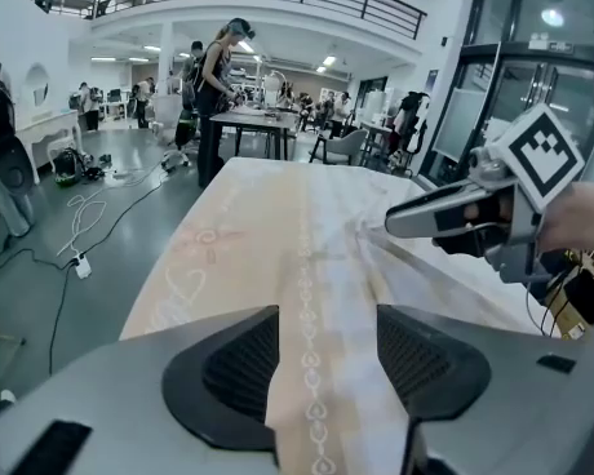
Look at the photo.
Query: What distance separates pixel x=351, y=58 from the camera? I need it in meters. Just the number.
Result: 3.86
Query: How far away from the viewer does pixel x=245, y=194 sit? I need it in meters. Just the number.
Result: 0.43
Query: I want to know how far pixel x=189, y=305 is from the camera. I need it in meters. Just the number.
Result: 0.22
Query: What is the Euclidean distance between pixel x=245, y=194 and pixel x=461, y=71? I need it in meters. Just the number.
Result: 4.32
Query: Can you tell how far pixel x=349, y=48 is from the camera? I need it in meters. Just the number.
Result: 3.27
